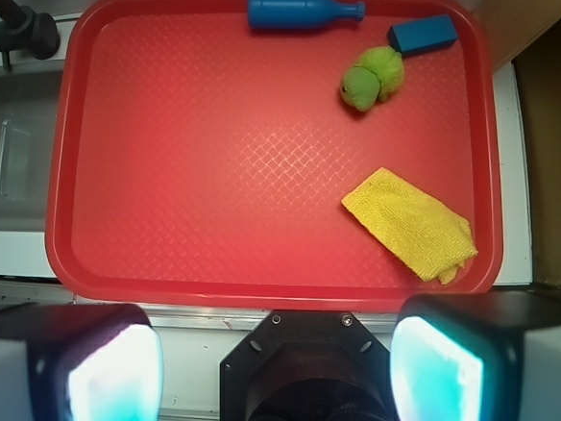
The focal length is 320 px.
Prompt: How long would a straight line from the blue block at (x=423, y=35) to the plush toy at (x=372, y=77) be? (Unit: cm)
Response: 7.4

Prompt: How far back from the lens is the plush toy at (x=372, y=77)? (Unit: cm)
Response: 28.9

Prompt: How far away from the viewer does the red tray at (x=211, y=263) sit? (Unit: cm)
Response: 29.2

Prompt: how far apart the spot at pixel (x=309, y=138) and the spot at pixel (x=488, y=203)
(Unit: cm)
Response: 17.5

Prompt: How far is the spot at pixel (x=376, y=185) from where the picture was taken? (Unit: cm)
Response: 29.5

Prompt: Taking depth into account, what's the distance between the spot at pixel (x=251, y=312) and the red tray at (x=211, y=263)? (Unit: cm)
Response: 5.8

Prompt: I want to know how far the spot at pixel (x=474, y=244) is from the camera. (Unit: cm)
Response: 29.6

